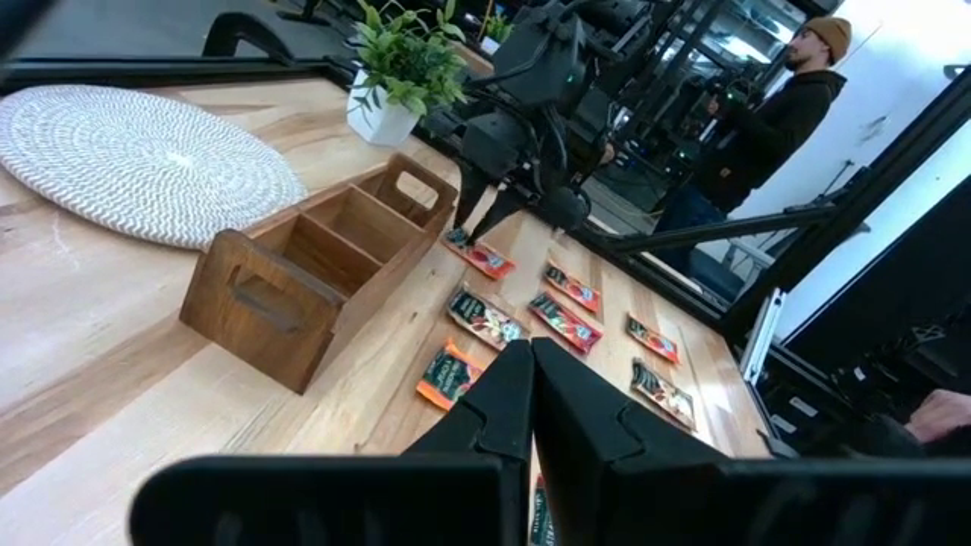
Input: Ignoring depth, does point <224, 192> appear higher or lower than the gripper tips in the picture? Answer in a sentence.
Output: Point <224, 192> is higher in the picture.
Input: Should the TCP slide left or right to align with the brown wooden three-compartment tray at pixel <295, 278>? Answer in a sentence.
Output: Pretty sure it's left.
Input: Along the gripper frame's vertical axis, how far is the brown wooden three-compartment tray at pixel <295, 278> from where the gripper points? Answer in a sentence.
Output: Move the gripper 2.7 centimetres down.
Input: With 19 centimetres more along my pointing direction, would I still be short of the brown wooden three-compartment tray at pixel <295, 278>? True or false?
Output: False.
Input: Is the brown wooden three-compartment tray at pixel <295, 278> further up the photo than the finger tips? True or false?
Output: True.
